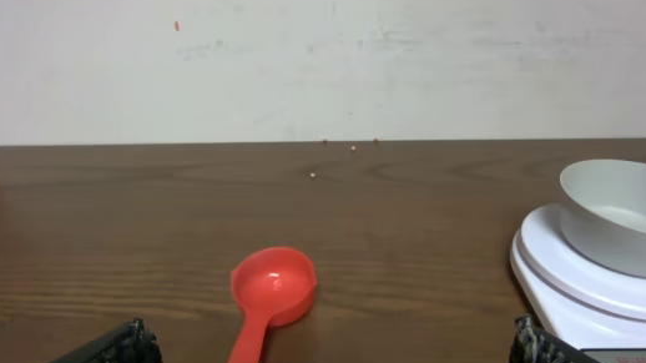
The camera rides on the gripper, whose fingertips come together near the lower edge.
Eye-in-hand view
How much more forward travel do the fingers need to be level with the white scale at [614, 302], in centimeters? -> 15.1 centimeters
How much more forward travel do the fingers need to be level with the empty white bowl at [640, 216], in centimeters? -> 24.3 centimeters
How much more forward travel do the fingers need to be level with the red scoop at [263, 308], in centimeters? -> 17.2 centimeters
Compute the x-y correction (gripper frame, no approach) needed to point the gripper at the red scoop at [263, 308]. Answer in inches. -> 2.2 inches left / 5.2 inches down
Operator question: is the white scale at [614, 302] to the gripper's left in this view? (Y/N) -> N
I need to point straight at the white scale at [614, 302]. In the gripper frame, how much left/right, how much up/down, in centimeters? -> 19.3 centimeters right / 11.0 centimeters down
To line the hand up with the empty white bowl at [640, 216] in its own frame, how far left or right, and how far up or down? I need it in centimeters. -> 26.7 centimeters right / 9.1 centimeters down
